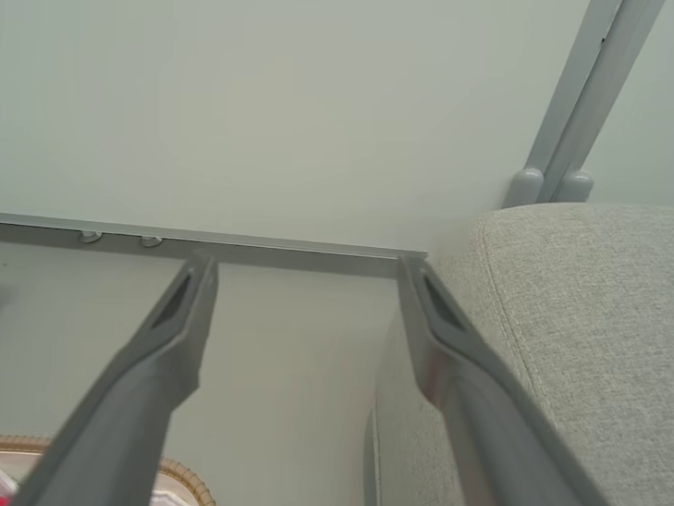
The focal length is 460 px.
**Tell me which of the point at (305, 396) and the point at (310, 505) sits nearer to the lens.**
the point at (310, 505)

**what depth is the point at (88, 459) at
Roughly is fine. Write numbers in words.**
six centimetres

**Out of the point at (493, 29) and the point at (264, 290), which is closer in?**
the point at (493, 29)

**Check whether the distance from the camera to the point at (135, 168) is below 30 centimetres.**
no

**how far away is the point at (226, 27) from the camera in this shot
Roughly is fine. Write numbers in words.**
fifty centimetres

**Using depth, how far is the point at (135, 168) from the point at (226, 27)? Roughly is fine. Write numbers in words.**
twenty-four centimetres

